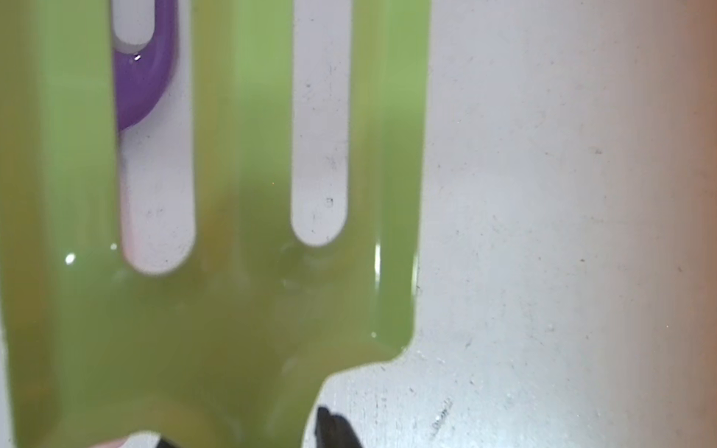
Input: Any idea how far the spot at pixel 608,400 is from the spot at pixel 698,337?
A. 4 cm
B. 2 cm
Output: A
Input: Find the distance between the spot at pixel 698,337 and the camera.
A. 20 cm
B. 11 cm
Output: A
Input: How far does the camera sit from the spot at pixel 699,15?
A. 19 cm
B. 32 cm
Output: A
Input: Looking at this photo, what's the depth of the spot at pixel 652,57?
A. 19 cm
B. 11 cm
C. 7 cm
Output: A
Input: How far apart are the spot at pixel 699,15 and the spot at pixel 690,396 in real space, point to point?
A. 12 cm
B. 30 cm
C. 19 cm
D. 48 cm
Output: A
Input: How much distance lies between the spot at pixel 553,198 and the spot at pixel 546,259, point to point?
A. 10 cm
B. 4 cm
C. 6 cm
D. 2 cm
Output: D
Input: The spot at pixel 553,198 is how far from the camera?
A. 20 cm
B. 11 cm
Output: A
